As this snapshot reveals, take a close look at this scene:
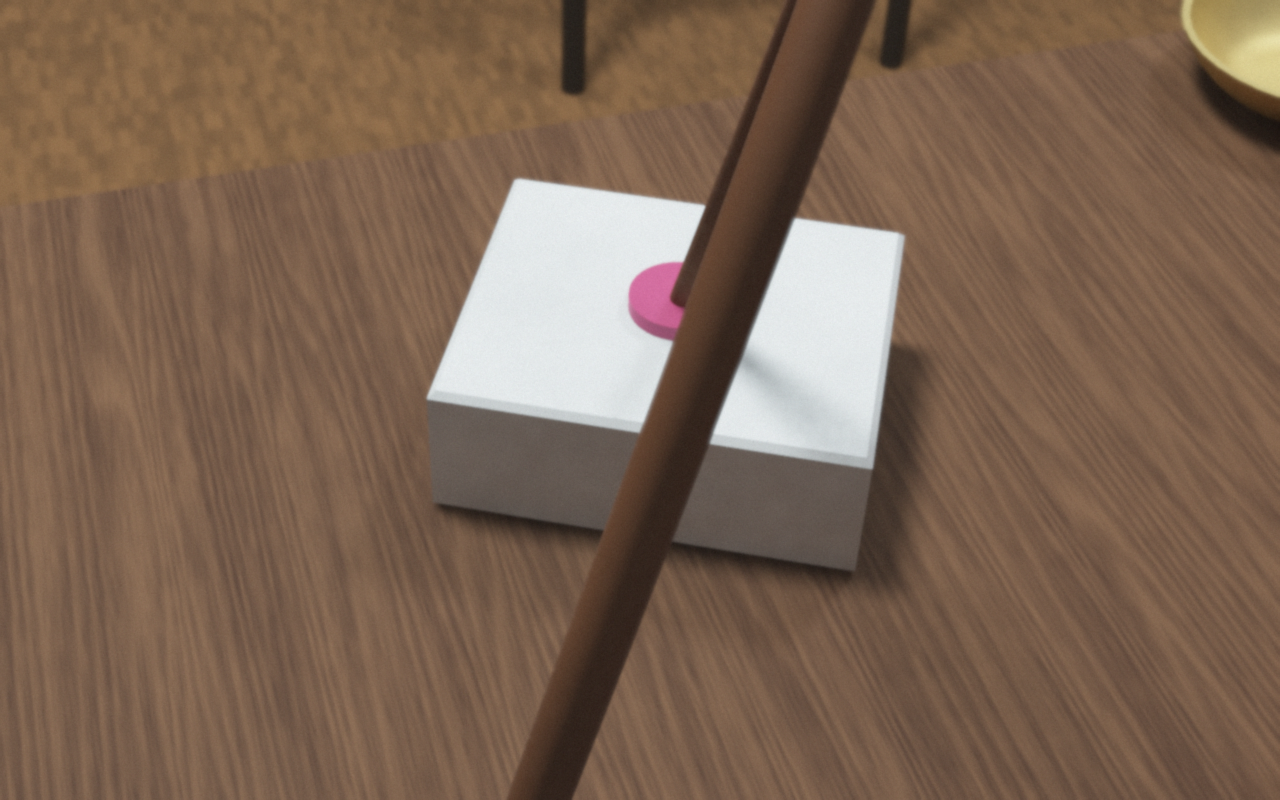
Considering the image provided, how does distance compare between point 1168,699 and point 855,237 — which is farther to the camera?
point 855,237

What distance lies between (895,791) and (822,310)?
0.468 feet

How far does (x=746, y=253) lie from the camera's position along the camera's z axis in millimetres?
197

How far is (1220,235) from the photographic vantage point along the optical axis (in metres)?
0.64

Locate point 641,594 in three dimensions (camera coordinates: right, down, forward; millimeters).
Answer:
(0, 22, 213)

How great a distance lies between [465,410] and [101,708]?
123mm

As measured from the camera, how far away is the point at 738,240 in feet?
0.64

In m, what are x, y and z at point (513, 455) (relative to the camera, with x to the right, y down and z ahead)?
(-0.035, 0.015, 0.516)

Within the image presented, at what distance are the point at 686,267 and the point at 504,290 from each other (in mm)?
59

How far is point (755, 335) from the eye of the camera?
528 millimetres

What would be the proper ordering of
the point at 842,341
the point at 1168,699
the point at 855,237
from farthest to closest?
the point at 855,237 > the point at 842,341 > the point at 1168,699

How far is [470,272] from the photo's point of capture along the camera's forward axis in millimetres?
615

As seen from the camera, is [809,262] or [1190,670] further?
[809,262]

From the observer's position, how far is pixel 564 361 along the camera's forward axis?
517mm

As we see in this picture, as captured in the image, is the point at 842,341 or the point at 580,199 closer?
the point at 842,341

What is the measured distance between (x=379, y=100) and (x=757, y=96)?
1.72 m

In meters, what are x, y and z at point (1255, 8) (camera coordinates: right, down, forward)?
(0.243, -0.154, 0.732)

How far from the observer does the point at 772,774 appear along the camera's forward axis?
47.2 cm

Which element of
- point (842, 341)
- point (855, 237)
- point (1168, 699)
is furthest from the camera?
point (855, 237)

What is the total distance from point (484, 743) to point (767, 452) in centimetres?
10.7

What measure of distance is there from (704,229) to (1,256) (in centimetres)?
25.8

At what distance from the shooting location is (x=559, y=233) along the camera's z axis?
559 mm

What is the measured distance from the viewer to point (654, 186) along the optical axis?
65.3cm
